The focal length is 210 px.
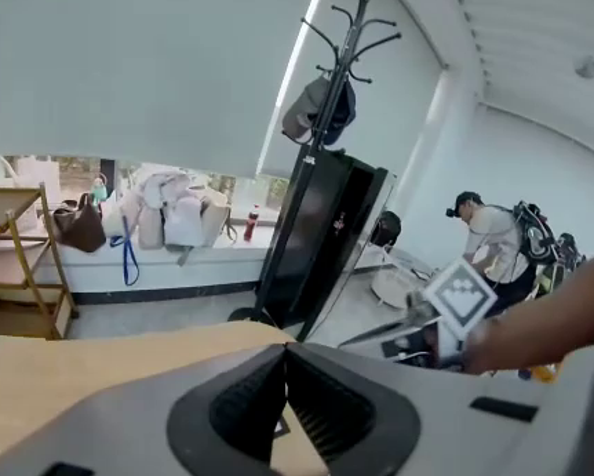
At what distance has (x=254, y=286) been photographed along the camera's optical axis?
1438 mm

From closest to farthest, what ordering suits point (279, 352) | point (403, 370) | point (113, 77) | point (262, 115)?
point (403, 370), point (279, 352), point (113, 77), point (262, 115)

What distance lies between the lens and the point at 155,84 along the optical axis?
69.4 cm

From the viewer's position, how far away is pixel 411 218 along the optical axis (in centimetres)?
216.2

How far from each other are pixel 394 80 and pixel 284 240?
1.62 meters

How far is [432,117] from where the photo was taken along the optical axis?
1.87m

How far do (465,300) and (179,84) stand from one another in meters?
1.21

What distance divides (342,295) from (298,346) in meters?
1.79

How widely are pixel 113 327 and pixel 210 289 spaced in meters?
0.60

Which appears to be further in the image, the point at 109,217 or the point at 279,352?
the point at 109,217

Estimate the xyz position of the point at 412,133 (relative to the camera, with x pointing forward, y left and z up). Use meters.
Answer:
(1.872, -1.197, 1.063)

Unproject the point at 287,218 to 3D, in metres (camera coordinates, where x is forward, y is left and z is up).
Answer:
(0.907, 0.042, 0.085)

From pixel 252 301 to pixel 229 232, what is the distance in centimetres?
50.1

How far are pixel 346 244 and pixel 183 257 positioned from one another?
748mm

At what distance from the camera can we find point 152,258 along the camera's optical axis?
2.974 feet

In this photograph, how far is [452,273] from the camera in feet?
0.70

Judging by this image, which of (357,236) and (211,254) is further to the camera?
(211,254)

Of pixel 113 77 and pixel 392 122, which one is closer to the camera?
pixel 113 77

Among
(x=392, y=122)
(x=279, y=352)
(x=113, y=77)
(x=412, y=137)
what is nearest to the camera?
(x=279, y=352)

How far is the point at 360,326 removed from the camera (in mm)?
1517

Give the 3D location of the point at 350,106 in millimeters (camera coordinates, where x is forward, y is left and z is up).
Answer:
(722, -215, 506)

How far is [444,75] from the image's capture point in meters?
1.67

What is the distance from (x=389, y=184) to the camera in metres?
0.92
